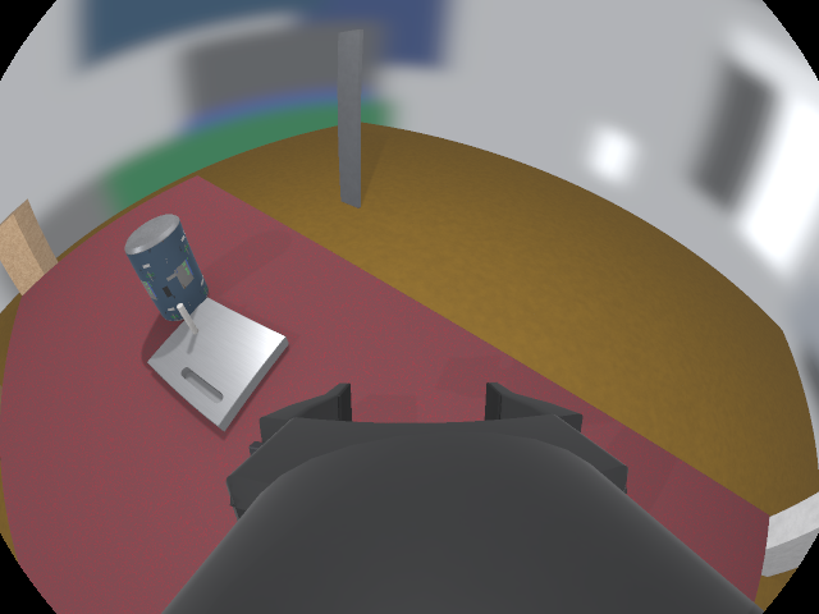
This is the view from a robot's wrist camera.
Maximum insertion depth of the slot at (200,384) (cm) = 0.9
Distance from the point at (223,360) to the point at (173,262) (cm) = 12.0
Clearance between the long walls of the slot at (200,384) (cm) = 1.1
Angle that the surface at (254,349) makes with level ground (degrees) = 0
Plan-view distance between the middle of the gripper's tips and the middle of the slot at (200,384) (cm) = 19.5
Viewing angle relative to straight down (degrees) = 44
